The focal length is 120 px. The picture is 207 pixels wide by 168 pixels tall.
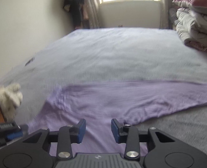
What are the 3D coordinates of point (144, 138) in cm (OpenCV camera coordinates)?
(3.4, 4.4, 8.3)

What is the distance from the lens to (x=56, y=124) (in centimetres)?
29.3

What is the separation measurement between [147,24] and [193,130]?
8.165ft

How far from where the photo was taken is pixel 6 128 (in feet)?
0.516

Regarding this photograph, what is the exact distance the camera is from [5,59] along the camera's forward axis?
116.2 centimetres

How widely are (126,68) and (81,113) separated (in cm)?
28.8

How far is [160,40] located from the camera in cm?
81.9

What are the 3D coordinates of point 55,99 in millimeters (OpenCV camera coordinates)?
(-173, 54, 385)

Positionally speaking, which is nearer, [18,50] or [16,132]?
[16,132]

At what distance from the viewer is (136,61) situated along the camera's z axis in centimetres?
54.6

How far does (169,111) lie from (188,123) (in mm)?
65

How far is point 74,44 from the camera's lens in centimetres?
103.3

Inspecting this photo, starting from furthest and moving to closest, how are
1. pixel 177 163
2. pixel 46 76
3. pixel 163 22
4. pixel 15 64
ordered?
pixel 163 22 > pixel 15 64 > pixel 46 76 > pixel 177 163

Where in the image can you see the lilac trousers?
(115, 99)

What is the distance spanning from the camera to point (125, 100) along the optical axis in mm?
341

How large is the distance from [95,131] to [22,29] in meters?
1.907

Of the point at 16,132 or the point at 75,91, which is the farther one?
the point at 75,91

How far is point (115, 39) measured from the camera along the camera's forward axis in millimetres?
949

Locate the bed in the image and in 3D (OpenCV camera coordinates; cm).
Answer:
(115, 53), at (7.3, -18.5, 67.2)
